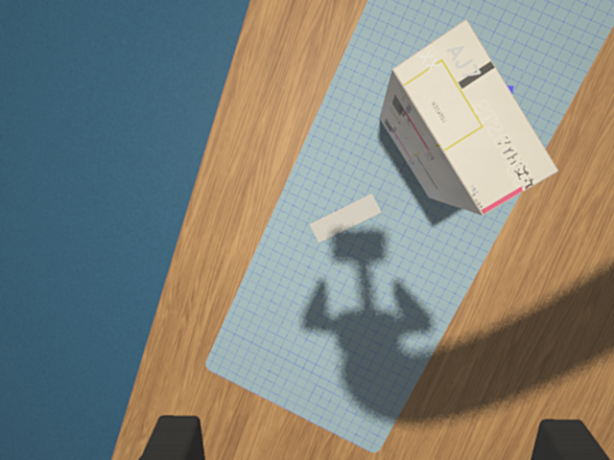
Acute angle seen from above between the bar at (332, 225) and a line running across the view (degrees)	27°
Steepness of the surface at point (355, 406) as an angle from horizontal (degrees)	0°
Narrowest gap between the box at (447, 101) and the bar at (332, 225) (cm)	5.4 cm
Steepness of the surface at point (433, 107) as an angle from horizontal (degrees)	0°
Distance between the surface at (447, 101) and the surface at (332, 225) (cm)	26.7 cm
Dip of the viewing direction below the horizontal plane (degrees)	80°
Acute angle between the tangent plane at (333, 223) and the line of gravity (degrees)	90°
